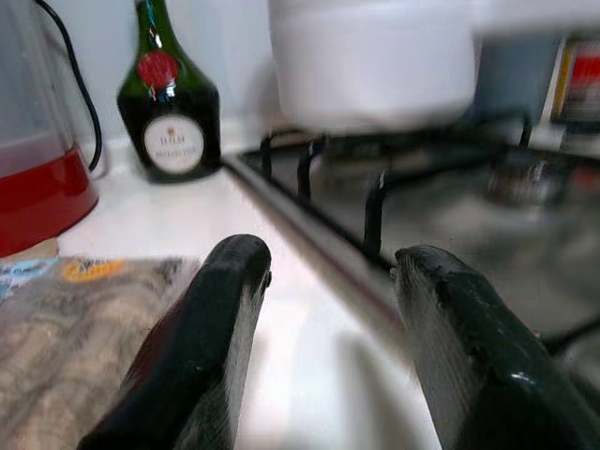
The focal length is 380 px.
| est. distance the packet near (84, 300) to the point at (583, 124) | 512 mm |
| depth order the point at (363, 52) vs the packet near (84, 300) - farther | the point at (363, 52) |
| depth to the point at (100, 110) | 442 mm |
| range the point at (100, 110) to the point at (431, 277) | 469 mm |
| the point at (50, 137) camera depth | 306 mm |
| the point at (583, 124) distance from viewpoint | 424 mm |
| measured depth of the point at (431, 277) | 78 mm |
